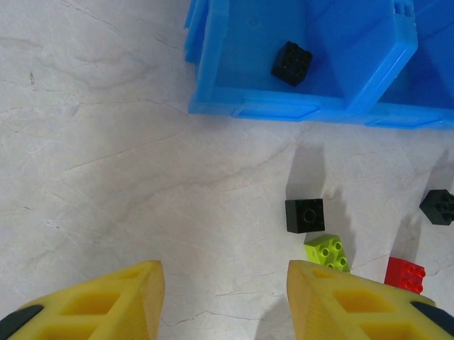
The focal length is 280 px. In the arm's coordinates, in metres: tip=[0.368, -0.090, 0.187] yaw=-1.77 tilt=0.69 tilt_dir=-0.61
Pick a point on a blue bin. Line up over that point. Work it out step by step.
Blue bin: at (362, 42)
Spot straight below the gripper: (165, 240)
Offset right in the image ≈ 0.151 m
Offset up in the image ≈ 0.169 m
Image right, in the arm's axes = (cos(yaw), sin(yaw)) = (cos(-1.77), sin(-1.77)) = (-0.198, -0.980)
Image up, in the arm's axes = (-sin(yaw), cos(yaw)) = (0.980, -0.198)
Move = offset right × image right + offset up × image up = 0.151 × (-0.198, -0.980) + 0.169 × (0.980, -0.198) = (0.136, -0.181) m
New position = tip + move = (0.368, -0.090) + (0.136, -0.181) = (0.504, -0.271) m
Distance to move = √(0.136² + (-0.181)²) = 0.226 m
Lined up to begin with (within 0.02 m)? 0.226 ≥ 0.02, so no
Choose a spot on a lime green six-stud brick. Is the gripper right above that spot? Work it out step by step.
Lime green six-stud brick: at (325, 249)
Spot straight below the gripper: (165, 240)
Offset right in the image ≈ 0.152 m
Offset up in the image ≈ -0.012 m
Image right, in the arm's axes = (cos(yaw), sin(yaw)) = (cos(-1.77), sin(-1.77)) = (-0.198, -0.980)
Image up, in the arm's axes = (-sin(yaw), cos(yaw)) = (0.980, -0.198)
Move = offset right × image right + offset up × image up = 0.152 × (-0.198, -0.980) + (-0.012) × (0.980, -0.198) = (-0.042, -0.147) m
New position = tip + move = (0.368, -0.090) + (-0.042, -0.147) = (0.326, -0.237) m
Distance to move = √((-0.042)² + (-0.147)²) = 0.153 m
Lined up (within 0.02 m)? 0.153 ≥ 0.02, so no
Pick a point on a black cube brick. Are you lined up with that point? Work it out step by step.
Black cube brick: at (303, 212)
Spot straight below the gripper: (165, 240)
Offset right in the image ≈ 0.126 m
Offset up in the image ≈ 0.024 m
Image right, in the arm's axes = (cos(yaw), sin(yaw)) = (cos(-1.77), sin(-1.77)) = (-0.198, -0.980)
Image up, in the arm's axes = (-sin(yaw), cos(yaw)) = (0.980, -0.198)
Move = offset right × image right + offset up × image up = 0.126 × (-0.198, -0.980) + 0.024 × (0.980, -0.198) = (-0.001, -0.128) m
New position = tip + move = (0.368, -0.090) + (-0.001, -0.128) = (0.367, -0.218) m
Distance to move = √((-0.001)² + (-0.128)²) = 0.128 m
Lined up (within 0.02 m)? 0.128 ≥ 0.02, so no
